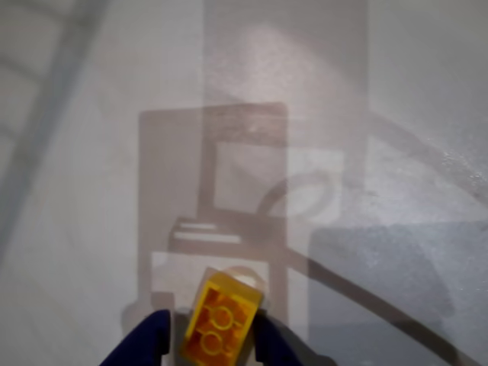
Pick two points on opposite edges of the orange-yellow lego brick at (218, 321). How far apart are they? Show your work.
True size ≈ 1.5 cm
Edges: (194, 312), (247, 333)
Size in pixels = √((247 − 194)² + (333 − 312)²) = 57 px
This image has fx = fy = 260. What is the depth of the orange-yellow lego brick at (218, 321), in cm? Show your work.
Depth = focal length × true size / size in pixels = 260 × 1.5 / 57 = 6.8 cm
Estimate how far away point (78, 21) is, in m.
0.095
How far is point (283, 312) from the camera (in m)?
0.079
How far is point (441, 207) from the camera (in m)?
0.068
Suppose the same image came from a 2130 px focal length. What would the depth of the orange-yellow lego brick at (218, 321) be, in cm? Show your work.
Depth = focal length × true size / size in pixels = 2130 × 1.5 / 57 = 56.1 cm
